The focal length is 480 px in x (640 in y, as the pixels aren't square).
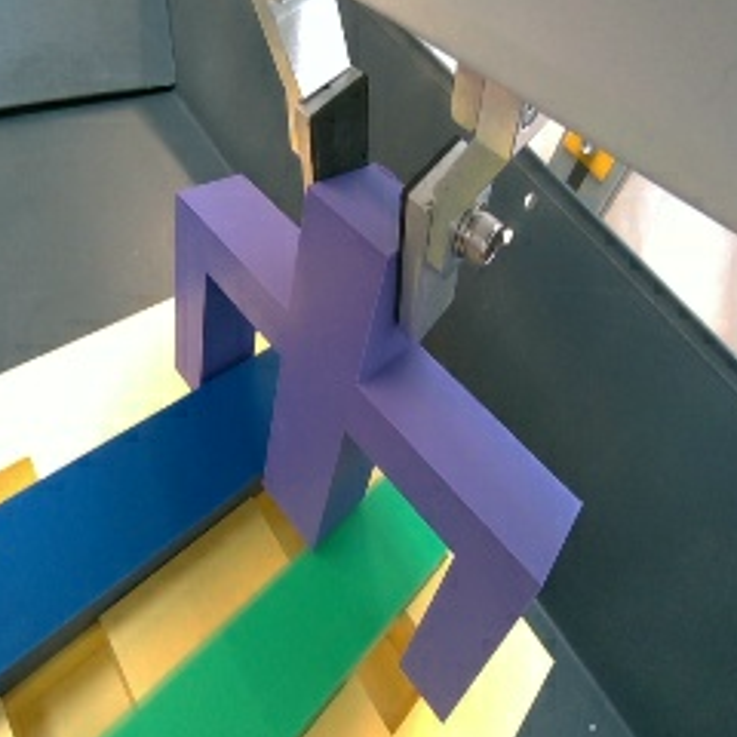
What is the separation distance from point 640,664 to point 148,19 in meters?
0.53

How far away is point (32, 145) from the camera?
0.35 metres

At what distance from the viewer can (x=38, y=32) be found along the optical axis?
1.204 feet

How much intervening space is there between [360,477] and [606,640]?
192mm

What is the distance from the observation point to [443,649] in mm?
153

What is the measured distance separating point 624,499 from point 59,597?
0.27 metres

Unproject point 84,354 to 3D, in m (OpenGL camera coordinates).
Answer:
(-0.137, 0.005, -0.225)

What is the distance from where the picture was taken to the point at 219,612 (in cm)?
18.9

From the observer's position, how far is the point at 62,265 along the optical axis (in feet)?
1.02

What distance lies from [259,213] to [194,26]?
1.037 feet

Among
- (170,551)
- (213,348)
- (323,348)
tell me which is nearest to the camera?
(323,348)

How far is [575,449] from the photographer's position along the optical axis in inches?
11.04

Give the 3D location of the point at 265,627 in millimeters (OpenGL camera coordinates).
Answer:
(-36, -68, -167)

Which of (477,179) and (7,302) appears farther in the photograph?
(7,302)

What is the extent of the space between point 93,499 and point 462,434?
5.18 inches

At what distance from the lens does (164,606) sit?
184mm

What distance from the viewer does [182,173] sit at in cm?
39.3

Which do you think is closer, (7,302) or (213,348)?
(213,348)

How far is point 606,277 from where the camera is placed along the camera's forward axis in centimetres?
25.9

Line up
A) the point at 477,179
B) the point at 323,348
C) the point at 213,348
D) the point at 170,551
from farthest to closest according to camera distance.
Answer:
the point at 213,348, the point at 170,551, the point at 323,348, the point at 477,179

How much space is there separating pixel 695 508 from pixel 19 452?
318mm

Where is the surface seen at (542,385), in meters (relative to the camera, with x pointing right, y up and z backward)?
(0.103, -0.007, -0.287)

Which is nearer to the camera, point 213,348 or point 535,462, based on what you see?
point 535,462
